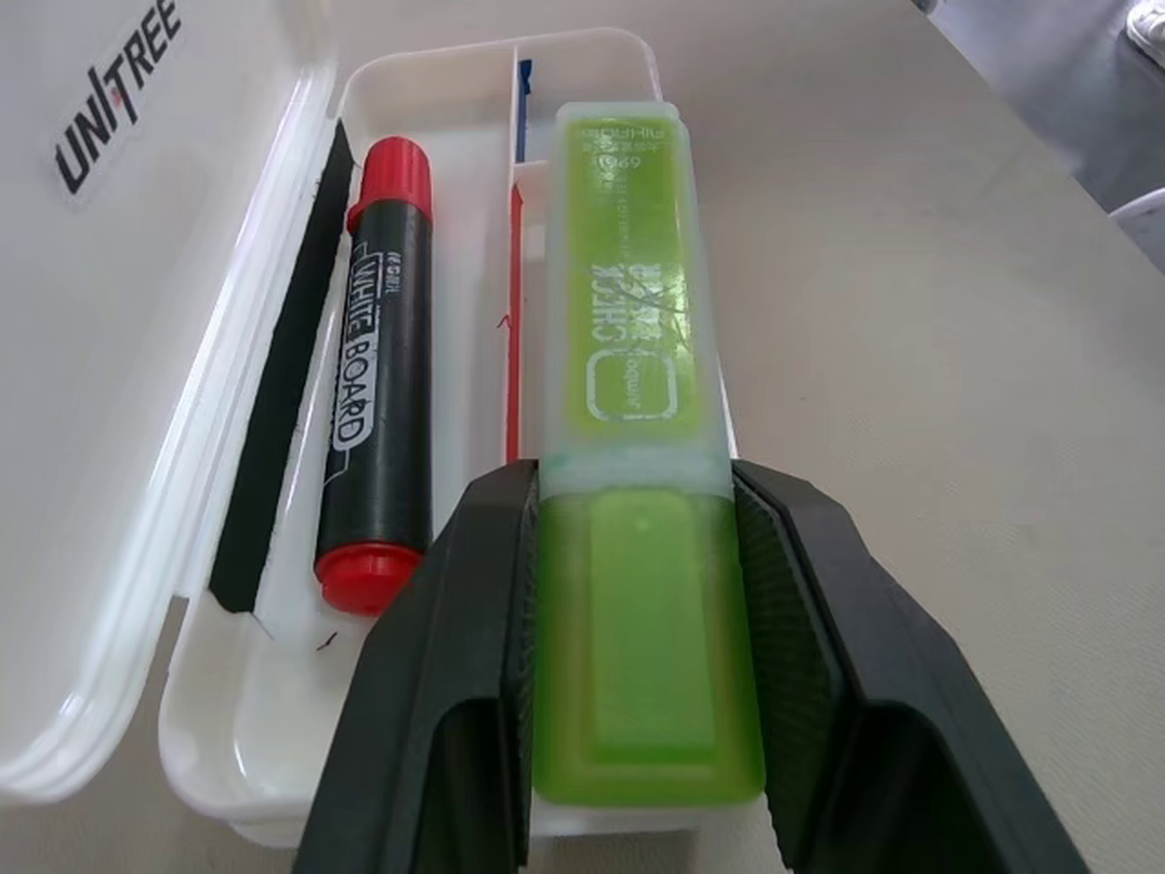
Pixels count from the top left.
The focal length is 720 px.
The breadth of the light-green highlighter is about 2.4 cm.
